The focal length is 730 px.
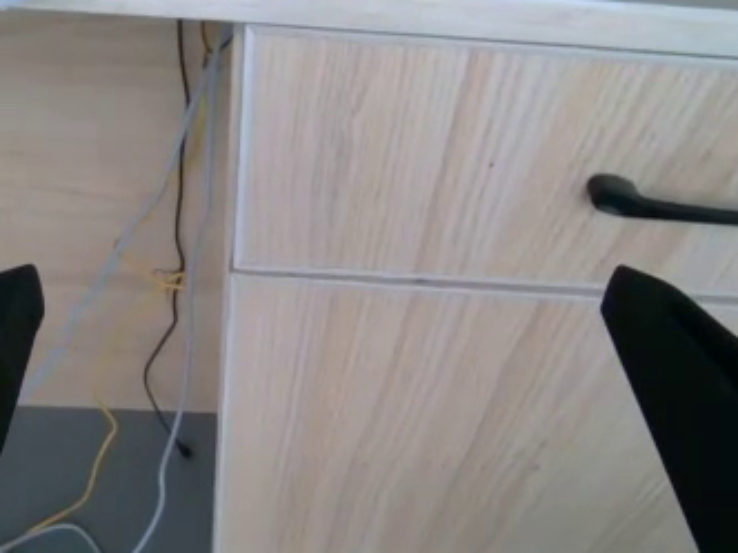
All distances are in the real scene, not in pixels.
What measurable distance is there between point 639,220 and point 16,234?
75.3cm

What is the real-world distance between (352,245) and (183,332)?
27.69 inches

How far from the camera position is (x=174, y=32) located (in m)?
0.706

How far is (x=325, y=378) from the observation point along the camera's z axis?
0.377 metres

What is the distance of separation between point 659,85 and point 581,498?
0.286m

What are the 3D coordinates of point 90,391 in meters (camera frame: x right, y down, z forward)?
(-0.409, 0.173, 1.041)

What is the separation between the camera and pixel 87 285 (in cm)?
91.2

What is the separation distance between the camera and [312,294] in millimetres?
335

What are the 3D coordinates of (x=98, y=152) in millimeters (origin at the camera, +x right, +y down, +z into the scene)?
(-293, -134, 787)

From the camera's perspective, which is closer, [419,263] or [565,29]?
[565,29]

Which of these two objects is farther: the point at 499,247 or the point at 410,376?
the point at 410,376

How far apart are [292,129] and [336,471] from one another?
238mm

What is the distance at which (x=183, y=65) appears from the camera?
2.368 ft

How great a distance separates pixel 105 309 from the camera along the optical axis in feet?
3.084

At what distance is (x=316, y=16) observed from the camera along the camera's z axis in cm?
24.8

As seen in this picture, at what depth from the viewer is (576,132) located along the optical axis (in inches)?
11.27

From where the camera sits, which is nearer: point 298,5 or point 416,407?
point 298,5
